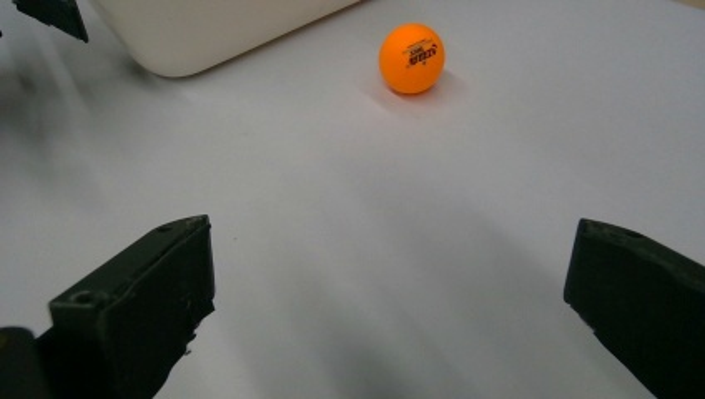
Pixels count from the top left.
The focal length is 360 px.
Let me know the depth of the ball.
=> The z-distance from the camera to the ball is 20.4 cm.
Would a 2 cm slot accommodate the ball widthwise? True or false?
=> false
